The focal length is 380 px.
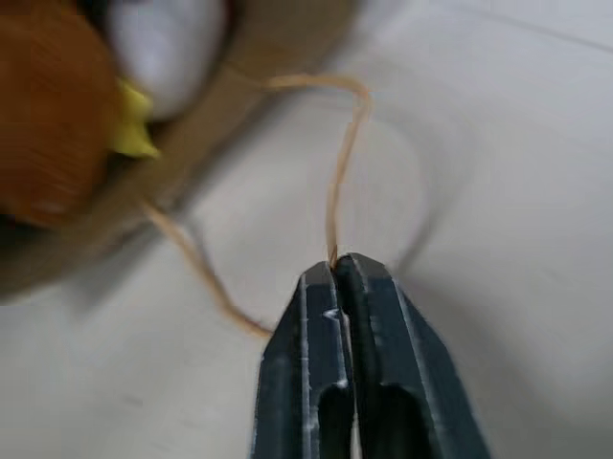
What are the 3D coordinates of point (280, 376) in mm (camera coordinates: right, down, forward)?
(-3, 24, 62)

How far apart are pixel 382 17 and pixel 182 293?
144 mm

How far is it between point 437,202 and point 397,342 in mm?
68

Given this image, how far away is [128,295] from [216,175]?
0.06m

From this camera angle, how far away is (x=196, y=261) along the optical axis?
0.474 ft

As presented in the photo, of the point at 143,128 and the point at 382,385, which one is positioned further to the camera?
the point at 143,128

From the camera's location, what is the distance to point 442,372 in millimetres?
62

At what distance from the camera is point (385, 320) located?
6.9 cm

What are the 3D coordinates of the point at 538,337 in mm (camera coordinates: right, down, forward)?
(58, 26, 92)

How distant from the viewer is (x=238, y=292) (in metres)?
0.13

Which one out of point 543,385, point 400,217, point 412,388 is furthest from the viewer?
point 400,217

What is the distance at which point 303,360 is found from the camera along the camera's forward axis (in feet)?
0.21

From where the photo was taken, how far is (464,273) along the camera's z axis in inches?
4.22

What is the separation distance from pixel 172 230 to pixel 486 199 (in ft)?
0.38

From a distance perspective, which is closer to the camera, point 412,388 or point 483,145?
point 412,388

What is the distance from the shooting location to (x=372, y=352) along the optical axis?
65 mm

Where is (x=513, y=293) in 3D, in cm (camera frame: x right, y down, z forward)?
(5.6, 1.6, 9.9)

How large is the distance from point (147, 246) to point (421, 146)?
0.12 metres

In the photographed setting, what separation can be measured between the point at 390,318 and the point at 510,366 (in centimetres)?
4.3

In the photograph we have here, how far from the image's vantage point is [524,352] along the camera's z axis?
91 mm

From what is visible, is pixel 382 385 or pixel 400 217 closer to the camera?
pixel 382 385

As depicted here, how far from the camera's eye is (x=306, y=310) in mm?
73

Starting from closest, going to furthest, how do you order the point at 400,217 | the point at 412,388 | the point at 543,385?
the point at 412,388 < the point at 543,385 < the point at 400,217
